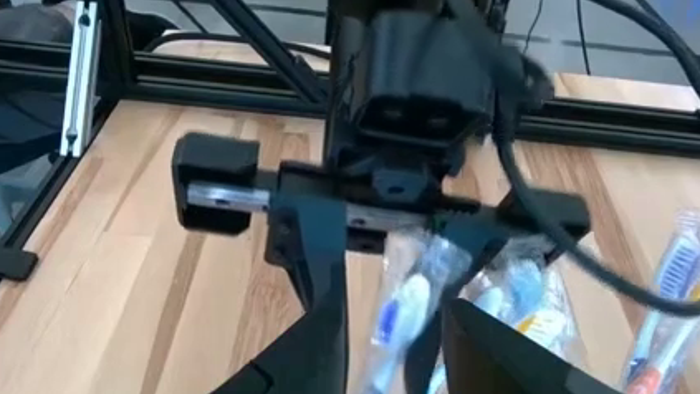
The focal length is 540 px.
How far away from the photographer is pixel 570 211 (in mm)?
231

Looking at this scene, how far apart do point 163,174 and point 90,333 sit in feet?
0.595

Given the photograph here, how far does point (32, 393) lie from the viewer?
335 millimetres

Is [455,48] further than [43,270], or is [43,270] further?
[43,270]

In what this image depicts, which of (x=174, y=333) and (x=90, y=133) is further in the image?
(x=90, y=133)

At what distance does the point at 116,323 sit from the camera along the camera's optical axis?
381 millimetres

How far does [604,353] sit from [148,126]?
0.479 meters

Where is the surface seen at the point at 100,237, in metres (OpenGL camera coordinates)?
(-0.209, -0.034, -0.442)

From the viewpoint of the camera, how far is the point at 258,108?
0.602 meters

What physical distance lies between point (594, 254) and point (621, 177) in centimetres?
13.7

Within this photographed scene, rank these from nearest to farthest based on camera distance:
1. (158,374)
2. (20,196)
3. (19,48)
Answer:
(158,374)
(19,48)
(20,196)

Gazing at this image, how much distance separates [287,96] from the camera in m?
0.603

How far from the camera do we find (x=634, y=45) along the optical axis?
122.23 inches

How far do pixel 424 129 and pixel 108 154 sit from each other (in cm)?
41.5

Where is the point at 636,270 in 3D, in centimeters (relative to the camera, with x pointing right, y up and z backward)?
(25.6, -6.6, -47.9)

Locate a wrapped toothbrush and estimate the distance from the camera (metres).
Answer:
(391,340), 0.199 metres

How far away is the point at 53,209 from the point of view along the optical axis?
1.508 ft

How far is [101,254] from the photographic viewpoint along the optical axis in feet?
1.407
